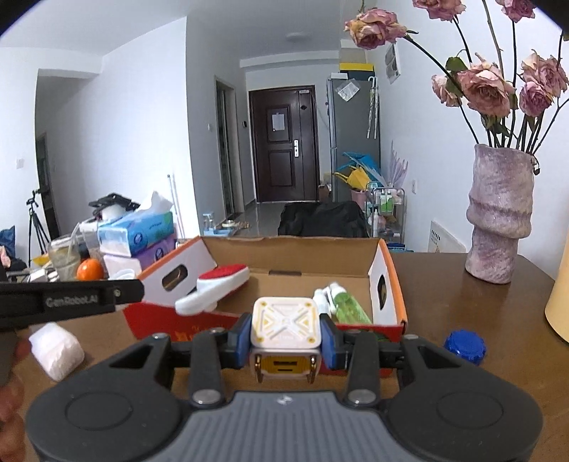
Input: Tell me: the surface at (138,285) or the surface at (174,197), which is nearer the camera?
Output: The surface at (138,285)
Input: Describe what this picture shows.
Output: A gripper is in front of a brown table holding an open box and assorted items, in a white-walled room with a dark door at the back.
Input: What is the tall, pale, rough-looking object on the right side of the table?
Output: It is a vase holding pink flowers.
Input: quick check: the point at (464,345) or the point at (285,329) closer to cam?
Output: The point at (285,329)
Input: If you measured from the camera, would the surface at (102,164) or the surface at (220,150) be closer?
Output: The surface at (102,164)
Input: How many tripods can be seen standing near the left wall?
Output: One
